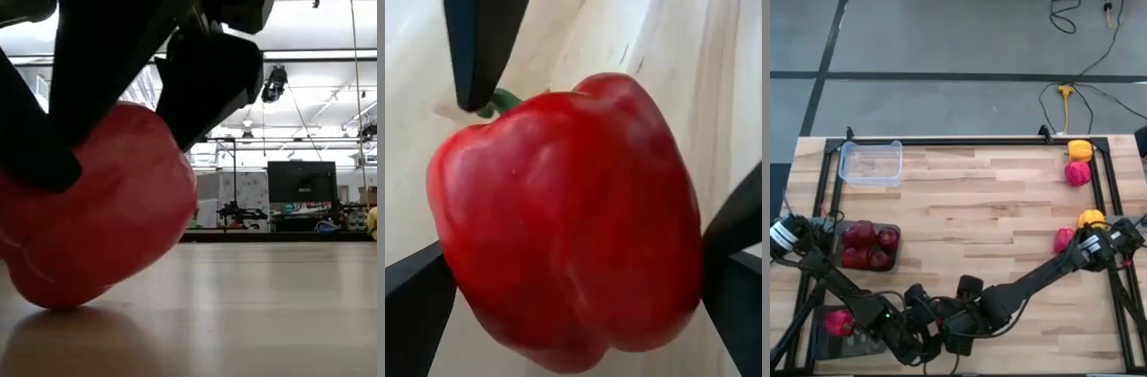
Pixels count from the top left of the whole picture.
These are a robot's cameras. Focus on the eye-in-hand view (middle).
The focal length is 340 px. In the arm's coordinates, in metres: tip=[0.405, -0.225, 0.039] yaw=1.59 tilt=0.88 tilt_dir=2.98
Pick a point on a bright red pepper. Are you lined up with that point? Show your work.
Bright red pepper: pixel (572, 214)
Where the gripper would land if lowered straight down: (578, 251)
Error right in the image ≈ -0.013 m
Error up in the image ≈ -0.007 m (measured parallel to the ground, though from here the point appears above the landing spot)
Image right, in the arm's axes = (cos(yaw), sin(yaw)) = (cos(1.59), sin(1.59)) = (-0.019, 1.000)
Image up, in the arm's axes = (-sin(yaw), cos(yaw)) = (-1.000, -0.019)
Move = error right × image right + error up × image up = -0.013 × (-0.019, 1.000) + (-0.007) × (-1.000, -0.019) = (0.007, -0.013) m
New position = tip + move = (0.405, -0.225) + (0.007, -0.013) = (0.412, -0.238) m
Distance to move = √(0.007² + (-0.013)²) = 0.015 m
Lined up (within 0.02 m)? 0.015 < 0.02, so yes
